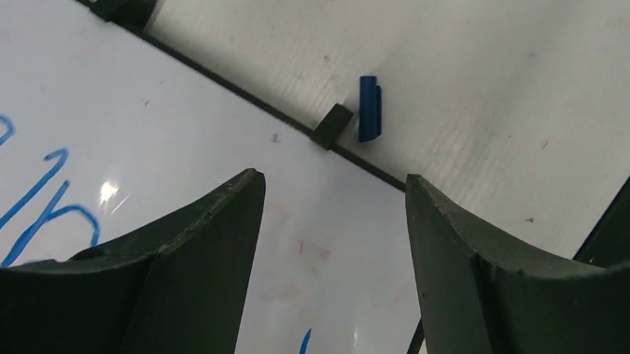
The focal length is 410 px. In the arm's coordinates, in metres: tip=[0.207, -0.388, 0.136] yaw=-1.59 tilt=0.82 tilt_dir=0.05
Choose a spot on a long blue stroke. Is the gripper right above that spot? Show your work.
Long blue stroke: pixel (58, 155)
Going straight down, the gripper lands at: (349, 152)
Gap right in the image ~ -0.149 m
Gap up in the image ~ 0.001 m
Image right, in the arm's axes = (cos(yaw), sin(yaw)) = (cos(-1.59), sin(-1.59)) = (-0.019, -1.000)
Image up, in the arm's axes = (-sin(yaw), cos(yaw)) = (1.000, -0.019)
Move = gap right * image right + gap up * image up = -0.149 * (-0.019, -1.000) + 0.001 * (1.000, -0.019) = (0.004, 0.149) m
Target = tip + move = (0.207, -0.388) + (0.004, 0.149) = (0.211, -0.239) m
Length of the move = sqrt(0.004**2 + 0.149**2) = 0.149 m
Lined up (within 0.02 m)? 0.149 >= 0.02, so no
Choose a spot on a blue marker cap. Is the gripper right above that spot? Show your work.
Blue marker cap: pixel (369, 83)
Going straight down, the gripper lands at: (349, 152)
Gap right in the image ~ 0.011 m
Gap up in the image ~ 0.041 m
Image right, in the arm's axes = (cos(yaw), sin(yaw)) = (cos(-1.59), sin(-1.59)) = (-0.019, -1.000)
Image up, in the arm's axes = (-sin(yaw), cos(yaw)) = (1.000, -0.019)
Move = gap right * image right + gap up * image up = 0.011 * (-0.019, -1.000) + 0.041 * (1.000, -0.019) = (0.041, -0.012) m
Target = tip + move = (0.207, -0.388) + (0.041, -0.012) = (0.248, -0.400) m
Length of the move = sqrt(0.041**2 + (-0.012)**2) = 0.043 m
Lined up (within 0.02 m)? 0.043 >= 0.02, so no
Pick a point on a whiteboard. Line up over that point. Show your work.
Whiteboard: pixel (85, 113)
Going straight down, the gripper lands at: (349, 152)
Gap right in the image ~ -0.142 m
Gap up in the image ~ 0.022 m
Image right, in the arm's axes = (cos(yaw), sin(yaw)) = (cos(-1.59), sin(-1.59)) = (-0.019, -1.000)
Image up, in the arm's axes = (-sin(yaw), cos(yaw)) = (1.000, -0.019)
Move = gap right * image right + gap up * image up = -0.142 * (-0.019, -1.000) + 0.022 * (1.000, -0.019) = (0.025, 0.142) m
Target = tip + move = (0.207, -0.388) + (0.025, 0.142) = (0.232, -0.246) m
Length of the move = sqrt(0.025**2 + 0.142**2) = 0.144 m
Already lined up (within 0.02 m)? 0.144 >= 0.02, so no
